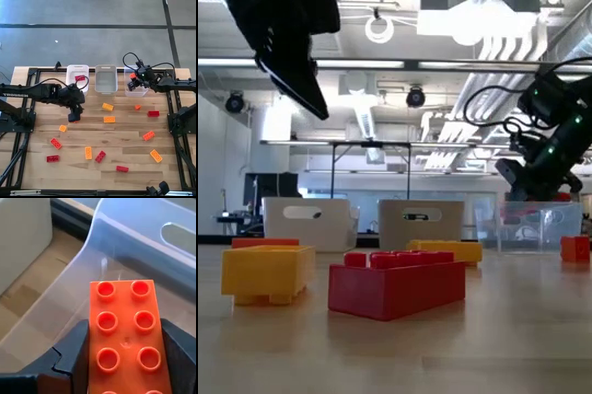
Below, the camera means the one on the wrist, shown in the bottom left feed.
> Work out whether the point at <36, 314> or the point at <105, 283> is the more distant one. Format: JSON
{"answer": "point at <36, 314>"}
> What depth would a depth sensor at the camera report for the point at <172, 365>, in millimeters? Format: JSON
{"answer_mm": 79}
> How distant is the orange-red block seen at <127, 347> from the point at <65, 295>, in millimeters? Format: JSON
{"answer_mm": 114}
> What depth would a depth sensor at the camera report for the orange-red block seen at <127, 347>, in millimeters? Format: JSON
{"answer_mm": 90}
